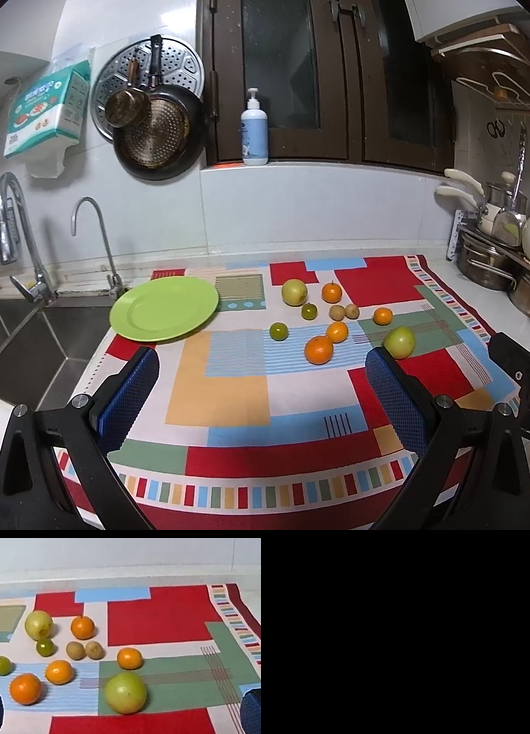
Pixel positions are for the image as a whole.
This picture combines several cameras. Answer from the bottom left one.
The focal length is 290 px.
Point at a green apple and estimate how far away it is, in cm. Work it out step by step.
Location: (126, 693)
Opposite edges: (113, 676), (139, 711)
Size in pixels = sqrt((139 - 113)^2 + (711 - 676)^2) = 44 px
Actual size: about 5.1 cm
Distance from the camera = focal length * actual size / size in pixels = 290 * 5.1 / 44 = 33.6 cm
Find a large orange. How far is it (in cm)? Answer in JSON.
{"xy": [26, 689], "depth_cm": 33.2}
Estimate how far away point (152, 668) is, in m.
0.41
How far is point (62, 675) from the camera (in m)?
0.37
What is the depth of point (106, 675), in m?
0.40
